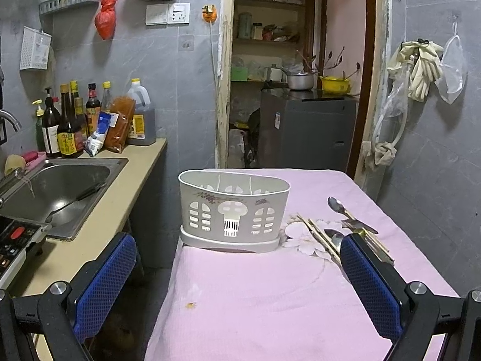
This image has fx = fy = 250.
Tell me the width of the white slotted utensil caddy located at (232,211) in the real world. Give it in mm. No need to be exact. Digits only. 177
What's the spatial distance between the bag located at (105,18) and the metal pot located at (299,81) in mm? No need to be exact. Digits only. 1295
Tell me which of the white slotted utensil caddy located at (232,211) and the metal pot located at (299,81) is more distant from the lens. metal pot
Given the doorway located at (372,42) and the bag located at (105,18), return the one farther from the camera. doorway
